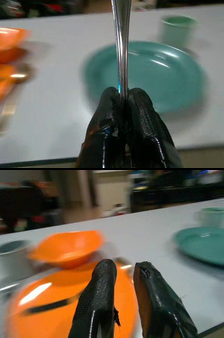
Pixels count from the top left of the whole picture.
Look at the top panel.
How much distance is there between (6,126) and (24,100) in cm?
5.4

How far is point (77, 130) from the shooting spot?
215mm

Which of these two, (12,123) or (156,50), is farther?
(156,50)

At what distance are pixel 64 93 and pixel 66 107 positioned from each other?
38mm

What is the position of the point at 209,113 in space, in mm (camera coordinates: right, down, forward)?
(154, 48, 225)

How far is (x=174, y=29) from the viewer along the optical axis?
1.048ft

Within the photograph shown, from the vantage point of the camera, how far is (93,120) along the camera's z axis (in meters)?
0.07

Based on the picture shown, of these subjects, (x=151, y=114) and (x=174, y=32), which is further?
(x=174, y=32)

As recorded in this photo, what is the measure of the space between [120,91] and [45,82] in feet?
0.87

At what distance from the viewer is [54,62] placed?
367mm

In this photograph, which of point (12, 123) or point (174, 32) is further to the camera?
point (174, 32)

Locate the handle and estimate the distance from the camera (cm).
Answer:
[121,34], 8.7 cm

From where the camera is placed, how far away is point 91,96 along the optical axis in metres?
0.26

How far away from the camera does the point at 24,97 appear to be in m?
0.27

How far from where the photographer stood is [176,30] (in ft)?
1.05

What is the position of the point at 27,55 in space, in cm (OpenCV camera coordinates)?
(-23.6, -7.6, 39.7)

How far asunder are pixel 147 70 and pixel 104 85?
10.1 cm

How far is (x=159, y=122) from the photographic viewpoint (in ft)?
0.21
